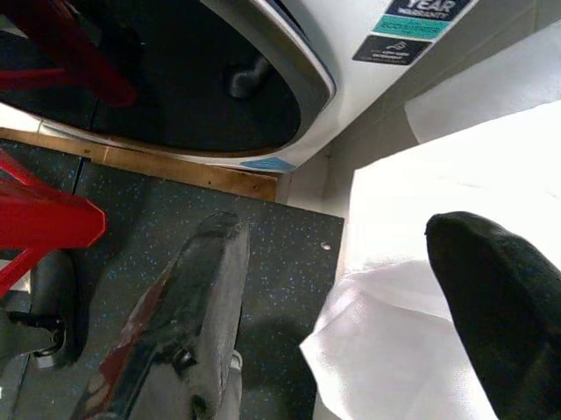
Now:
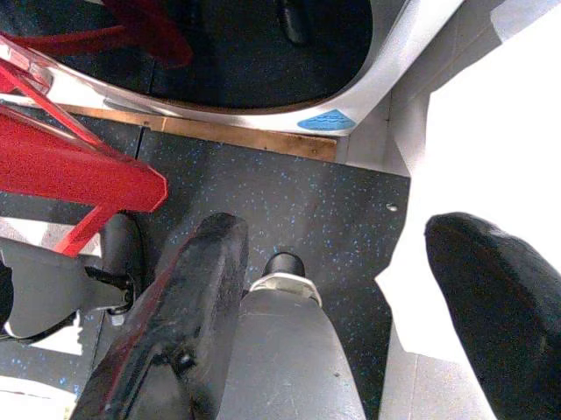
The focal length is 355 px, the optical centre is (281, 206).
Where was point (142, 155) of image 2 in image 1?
[80, 188]
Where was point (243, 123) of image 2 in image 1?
[187, 159]
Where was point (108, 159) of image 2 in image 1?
[42, 202]
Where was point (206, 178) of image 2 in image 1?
[147, 213]
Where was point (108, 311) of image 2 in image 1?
[34, 353]
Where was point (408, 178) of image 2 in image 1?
[342, 219]
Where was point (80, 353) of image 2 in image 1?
[0, 396]
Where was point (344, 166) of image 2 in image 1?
[283, 206]
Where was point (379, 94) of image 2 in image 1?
[314, 149]
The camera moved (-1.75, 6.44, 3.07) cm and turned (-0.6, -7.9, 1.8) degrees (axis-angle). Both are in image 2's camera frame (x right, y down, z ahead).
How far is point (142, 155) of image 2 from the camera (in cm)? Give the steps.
Match in image 1: (80, 188)
Lens distortion: small
Corrected for the turn = (80, 188) rotated by (0.6, 7.9, -1.8) degrees = (140, 191)
Shift in y = 191 - 155 = 36 px
Pixels from centre = 191 - 206 = -15 px
Depth = (focal length * move down - pixels from centre * move ahead) / shift = (355 * 6.44 - (-15) * 3.07) / 36 = (2286.2 - (-46.05)) / 36 = 2332.25 / 36 = 64.8 cm
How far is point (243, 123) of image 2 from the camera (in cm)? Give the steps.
Match in image 1: (187, 159)
Lens distortion: small
Corrected for the turn = (187, 159) rotated by (0.6, 7.9, -1.8) degrees = (236, 159)
Shift in y = 159 - 123 = 36 px
Pixels from centre = 159 - 206 = -47 px
Depth = (focal length * move down - pixels from centre * move ahead) / shift = (355 * 6.44 - (-47) * 3.07) / 36 = (2286.2 - (-144.29)) / 36 = 2430.49 / 36 = 67.5 cm
